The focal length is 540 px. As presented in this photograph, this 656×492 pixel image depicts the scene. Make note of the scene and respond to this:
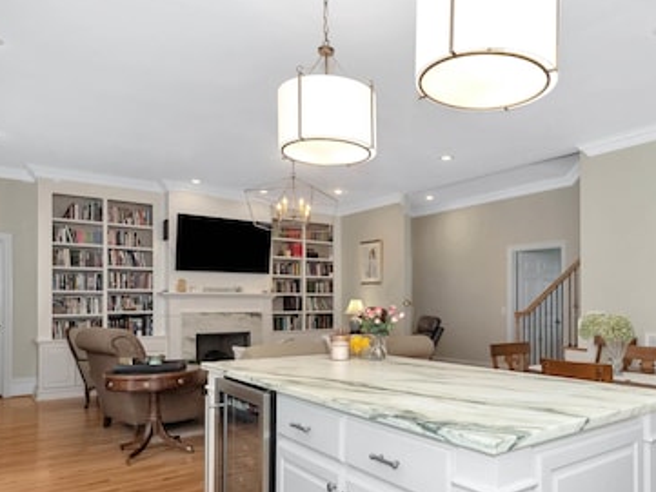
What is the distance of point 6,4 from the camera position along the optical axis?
11.1ft

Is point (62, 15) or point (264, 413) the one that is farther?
point (62, 15)

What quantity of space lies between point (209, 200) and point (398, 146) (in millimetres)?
3363

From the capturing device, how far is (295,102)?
2.47 m

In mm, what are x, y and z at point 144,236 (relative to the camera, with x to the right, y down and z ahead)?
(-2423, -91, 7979)

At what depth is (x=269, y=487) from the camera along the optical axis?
6.88 ft

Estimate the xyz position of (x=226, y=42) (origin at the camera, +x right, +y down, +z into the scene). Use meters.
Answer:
(-0.59, -1.25, 3.62)

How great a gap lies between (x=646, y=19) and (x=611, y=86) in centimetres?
95

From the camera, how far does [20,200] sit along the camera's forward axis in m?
7.53

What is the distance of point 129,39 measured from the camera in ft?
12.1

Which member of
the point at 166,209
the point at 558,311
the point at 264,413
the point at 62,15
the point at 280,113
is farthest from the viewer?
the point at 166,209

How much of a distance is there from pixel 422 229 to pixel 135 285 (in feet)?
15.4

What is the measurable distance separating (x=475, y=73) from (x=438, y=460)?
1426mm

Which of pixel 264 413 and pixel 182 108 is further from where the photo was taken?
pixel 182 108

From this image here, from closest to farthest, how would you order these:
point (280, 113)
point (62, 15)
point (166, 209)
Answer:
point (280, 113) → point (62, 15) → point (166, 209)

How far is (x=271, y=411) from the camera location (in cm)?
212

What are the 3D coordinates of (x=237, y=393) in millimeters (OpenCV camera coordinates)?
(-379, 648, 2410)

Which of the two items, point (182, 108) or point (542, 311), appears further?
point (542, 311)

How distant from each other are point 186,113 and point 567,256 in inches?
200

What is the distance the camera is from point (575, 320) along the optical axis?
6177 mm

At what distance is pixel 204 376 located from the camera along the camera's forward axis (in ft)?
15.2

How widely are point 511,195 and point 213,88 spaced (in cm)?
502

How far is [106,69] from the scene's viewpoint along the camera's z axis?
4203 mm
